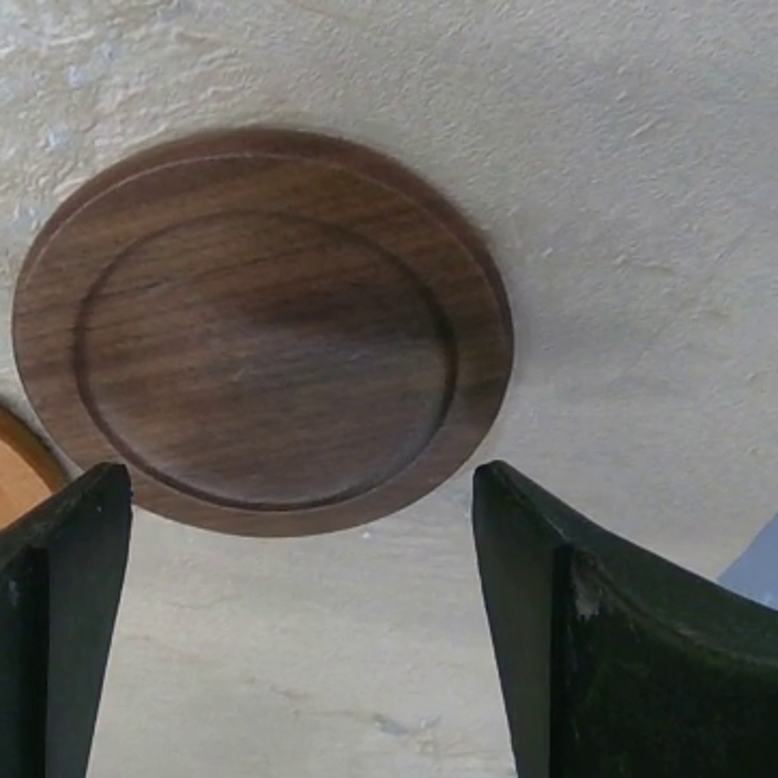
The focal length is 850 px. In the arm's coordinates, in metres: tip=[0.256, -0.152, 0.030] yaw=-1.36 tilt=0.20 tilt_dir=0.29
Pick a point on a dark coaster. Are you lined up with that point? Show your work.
Dark coaster: pixel (261, 321)
Where the gripper would land: (301, 420)
Error right in the picture: about -0.007 m
Error up in the picture: about 0.023 m
Picture right, in the arm's axes = (cos(yaw), sin(yaw)) = (cos(-1.36), sin(-1.36)) = (0.209, -0.978)
Picture up, in the arm's axes = (-sin(yaw), cos(yaw)) = (0.978, 0.209)
Move = error right * picture right + error up * picture up = -0.007 * (0.209, -0.978) + 0.023 * (0.978, 0.209) = (0.021, 0.012) m
Target = tip + move = (0.256, -0.152) + (0.021, 0.012) = (0.277, -0.140) m
Distance to move = sqrt(0.021^2 + 0.012^2) = 0.024 m
Lined up (within 0.02 m)? 0.024 >= 0.02, so no
